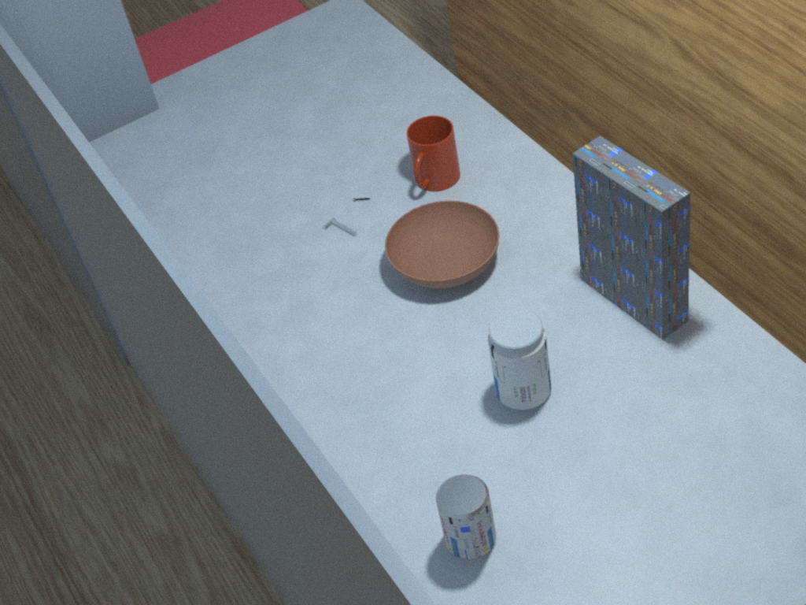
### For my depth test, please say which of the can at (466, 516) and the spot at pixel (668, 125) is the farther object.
The spot at pixel (668, 125).

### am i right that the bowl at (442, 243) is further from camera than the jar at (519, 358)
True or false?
True.

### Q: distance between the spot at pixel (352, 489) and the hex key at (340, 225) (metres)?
Roughly 0.6 metres.

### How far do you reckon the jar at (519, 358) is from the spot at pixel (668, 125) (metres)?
Roughly 0.8 metres.

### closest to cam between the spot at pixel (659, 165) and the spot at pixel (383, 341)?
The spot at pixel (383, 341).

